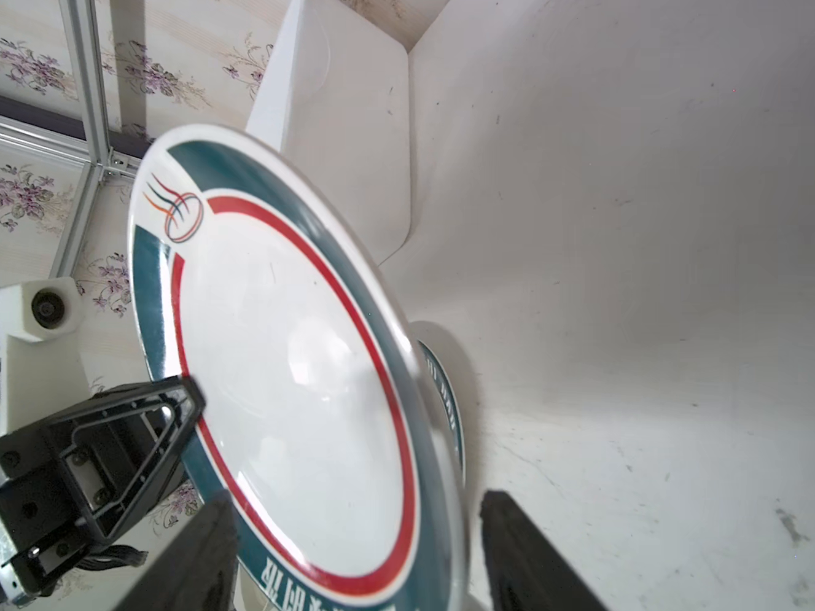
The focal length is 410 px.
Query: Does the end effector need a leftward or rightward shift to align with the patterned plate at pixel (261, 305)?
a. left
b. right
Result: a
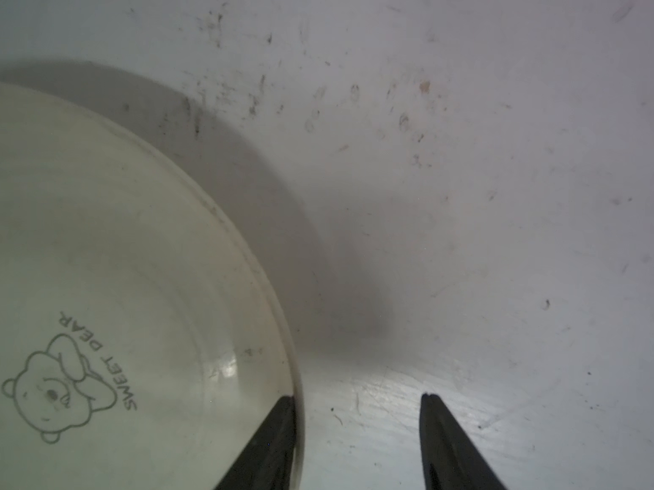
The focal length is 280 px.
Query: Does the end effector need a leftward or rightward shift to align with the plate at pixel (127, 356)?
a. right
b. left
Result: b
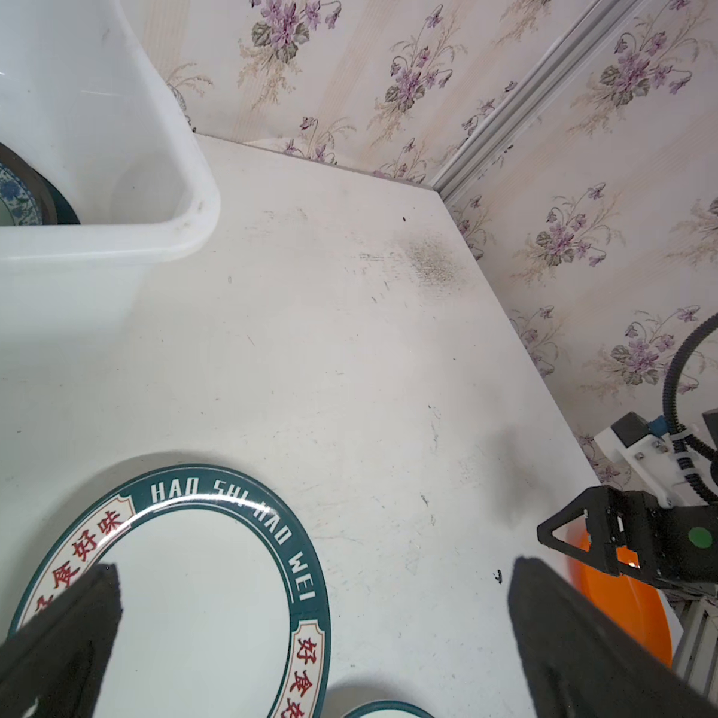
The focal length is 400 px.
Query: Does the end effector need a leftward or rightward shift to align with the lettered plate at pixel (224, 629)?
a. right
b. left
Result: b
